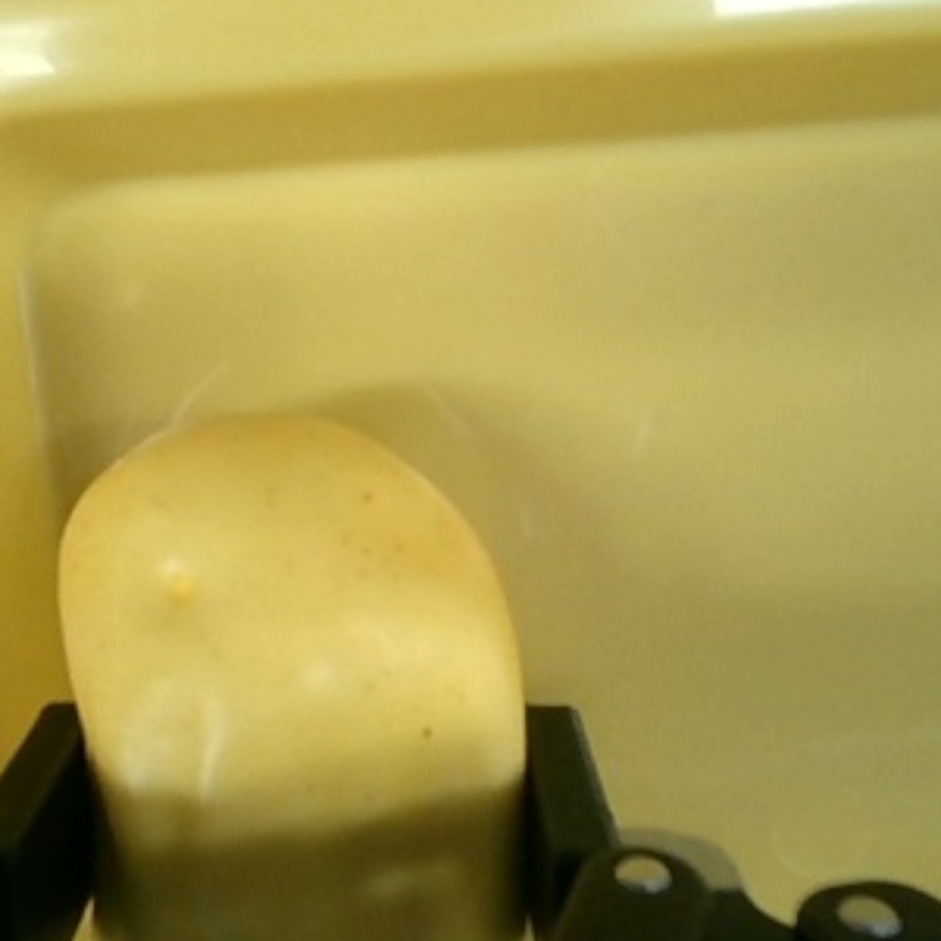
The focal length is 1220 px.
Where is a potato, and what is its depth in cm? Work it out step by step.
Position in the image: (292, 645)
Edges: (97, 780), (524, 736)
Apparent span = √((524 − 97)² + (780 − 736)²) = 429 px
Physical span ≈ 4.9 cm
Depth = focal length × physical span / apparent span = 1220 × 4.9 / 429 = 13.9 cm
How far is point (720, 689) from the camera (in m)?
0.191
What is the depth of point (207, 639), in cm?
13.6
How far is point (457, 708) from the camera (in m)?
0.135
